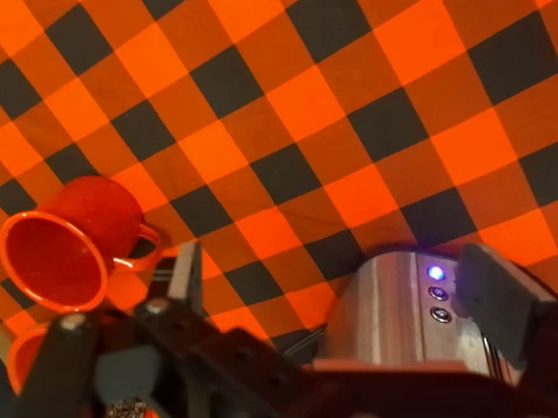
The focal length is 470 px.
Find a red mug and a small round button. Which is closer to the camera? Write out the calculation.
Red mug: at (65, 242), depth ≈ 40.6 cm
Small round button: at (441, 316), depth ≈ 26.4 cm
Compare the depths: 26.4 < 40.6
Answer: small round button
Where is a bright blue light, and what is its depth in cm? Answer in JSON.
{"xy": [435, 273], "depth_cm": 29.9}
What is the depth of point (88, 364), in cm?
9.5
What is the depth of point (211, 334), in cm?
10.3
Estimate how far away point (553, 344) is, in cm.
9.5
